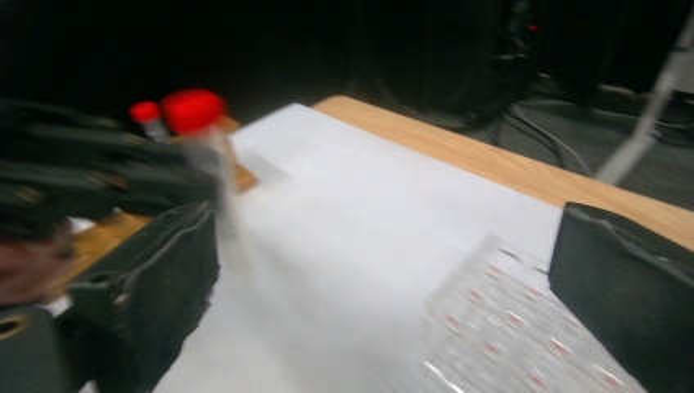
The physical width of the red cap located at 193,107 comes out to two centimetres.
